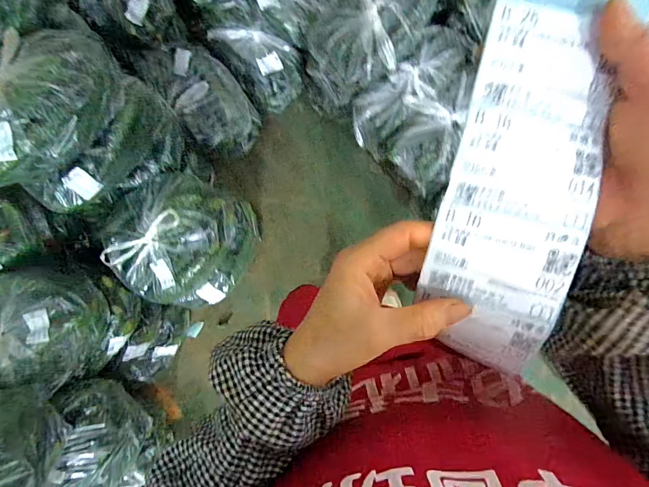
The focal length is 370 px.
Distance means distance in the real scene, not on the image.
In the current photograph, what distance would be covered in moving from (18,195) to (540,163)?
3.444 ft

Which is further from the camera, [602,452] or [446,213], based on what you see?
[602,452]

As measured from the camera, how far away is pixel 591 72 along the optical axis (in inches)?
7.66

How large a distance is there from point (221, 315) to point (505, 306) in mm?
1138

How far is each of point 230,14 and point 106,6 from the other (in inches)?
13.60

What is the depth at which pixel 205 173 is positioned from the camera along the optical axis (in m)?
1.194

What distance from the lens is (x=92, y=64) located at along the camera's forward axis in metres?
0.684

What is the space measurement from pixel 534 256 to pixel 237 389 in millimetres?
187

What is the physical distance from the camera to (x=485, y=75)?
0.625ft

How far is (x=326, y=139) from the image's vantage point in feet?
4.034

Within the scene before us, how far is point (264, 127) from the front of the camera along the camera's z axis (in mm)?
1256

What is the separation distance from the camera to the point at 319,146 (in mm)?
1237

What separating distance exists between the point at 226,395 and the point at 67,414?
823mm

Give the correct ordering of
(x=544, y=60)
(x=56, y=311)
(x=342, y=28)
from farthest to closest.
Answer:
(x=342, y=28)
(x=56, y=311)
(x=544, y=60)

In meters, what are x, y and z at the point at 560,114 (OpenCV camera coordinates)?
(0.119, -0.065, 0.196)

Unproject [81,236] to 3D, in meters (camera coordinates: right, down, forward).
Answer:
(-0.707, -0.020, 1.018)

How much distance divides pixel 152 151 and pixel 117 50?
415 millimetres

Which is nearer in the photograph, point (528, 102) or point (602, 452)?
point (528, 102)

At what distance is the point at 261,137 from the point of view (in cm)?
126.1

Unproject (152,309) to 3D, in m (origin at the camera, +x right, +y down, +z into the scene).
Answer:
(-0.505, 0.194, 1.040)

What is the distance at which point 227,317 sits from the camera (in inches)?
48.93

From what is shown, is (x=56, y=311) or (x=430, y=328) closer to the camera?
(x=430, y=328)

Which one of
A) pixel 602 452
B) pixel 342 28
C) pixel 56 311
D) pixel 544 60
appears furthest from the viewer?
pixel 342 28
